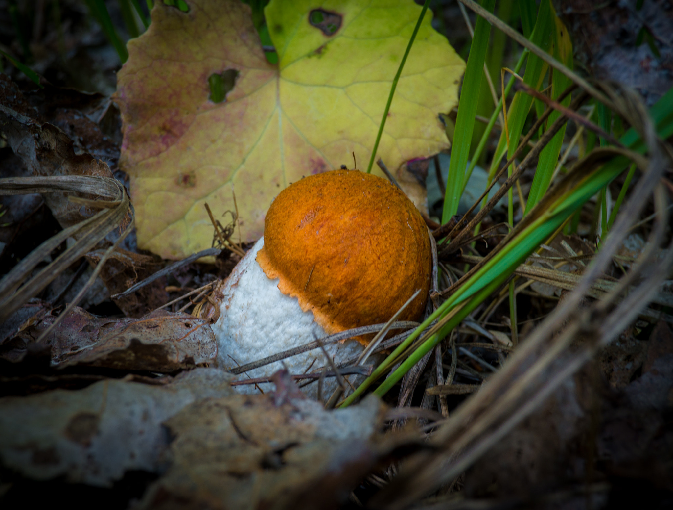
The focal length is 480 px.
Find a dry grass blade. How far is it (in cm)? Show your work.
Pixel: (324, 342)
Edges: (229, 370), (416, 322)
Span in pixels = √((416 - 229)² + (370 - 322)²) = 193 px
Physical span ≈ 5.3 cm
Depth = focal length · physical span / span in pixels = 480 · 5.3 / 193 = 13.2 cm
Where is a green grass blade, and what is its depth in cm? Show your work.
Pixel: (558, 140)
Edges: (527, 211), (562, 23)
Span in pixels = √((562 - 527)² + (211 - 23)²) = 191 px
Physical span ≈ 5.9 cm
Depth = focal length · physical span / span in pixels = 480 · 5.9 / 191 = 14.8 cm
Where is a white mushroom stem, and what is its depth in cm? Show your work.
Pixel: (269, 327)
Edges: (222, 287), (335, 387)
Span in pixels = √((335 - 222)² + (387 - 287)²) = 151 px
Physical span ≈ 4.4 cm
Depth = focal length · physical span / span in pixels = 480 · 4.4 / 151 = 14.0 cm
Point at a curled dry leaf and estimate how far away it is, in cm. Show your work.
Pixel: (123, 342)
Edges: (12, 342), (216, 344)
Span in pixels = √((216 - 12)² + (344 - 342)²) = 204 px
Physical span ≈ 5.7 cm
Depth = focal length · physical span / span in pixels = 480 · 5.7 / 204 = 13.4 cm
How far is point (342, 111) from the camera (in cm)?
17.9
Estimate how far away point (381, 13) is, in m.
0.179
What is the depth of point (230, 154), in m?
0.177
